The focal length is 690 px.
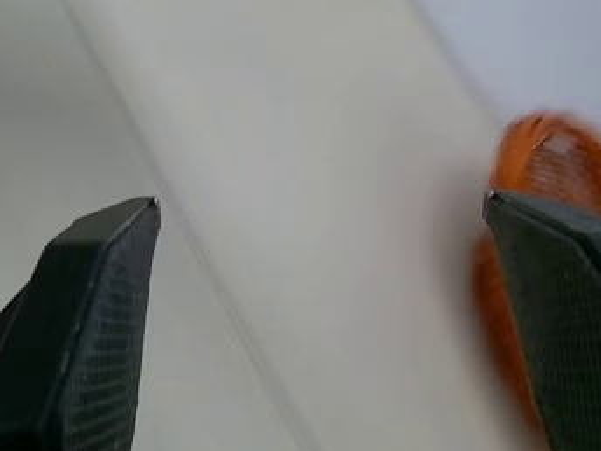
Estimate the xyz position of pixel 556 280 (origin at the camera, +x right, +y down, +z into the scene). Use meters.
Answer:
(0.031, 0.006, 0.086)

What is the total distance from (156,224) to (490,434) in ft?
0.906

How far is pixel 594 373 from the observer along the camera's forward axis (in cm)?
7.7

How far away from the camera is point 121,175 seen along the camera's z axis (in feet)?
0.848

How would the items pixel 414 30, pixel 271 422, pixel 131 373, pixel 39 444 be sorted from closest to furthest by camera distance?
pixel 39 444 → pixel 131 373 → pixel 271 422 → pixel 414 30

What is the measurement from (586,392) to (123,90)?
242 millimetres

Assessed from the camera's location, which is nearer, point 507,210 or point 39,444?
point 39,444

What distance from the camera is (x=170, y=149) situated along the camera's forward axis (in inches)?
11.24

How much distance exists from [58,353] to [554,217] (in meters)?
0.060

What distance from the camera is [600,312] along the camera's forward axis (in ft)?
0.246

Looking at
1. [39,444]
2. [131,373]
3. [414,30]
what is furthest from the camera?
[414,30]

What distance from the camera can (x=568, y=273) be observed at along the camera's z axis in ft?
0.268

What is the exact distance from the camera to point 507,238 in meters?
0.102

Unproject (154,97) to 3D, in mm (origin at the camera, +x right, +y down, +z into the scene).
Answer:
(-64, -56, 294)

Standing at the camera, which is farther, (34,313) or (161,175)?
(161,175)

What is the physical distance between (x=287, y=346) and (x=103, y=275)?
0.677 feet

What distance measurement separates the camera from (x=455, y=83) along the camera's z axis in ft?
1.850

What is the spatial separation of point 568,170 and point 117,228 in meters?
0.436

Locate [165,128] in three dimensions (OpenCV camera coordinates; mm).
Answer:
(-58, -41, 289)

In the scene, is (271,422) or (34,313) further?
(271,422)

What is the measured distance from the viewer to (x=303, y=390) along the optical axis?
0.268 meters

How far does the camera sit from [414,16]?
1.915 feet
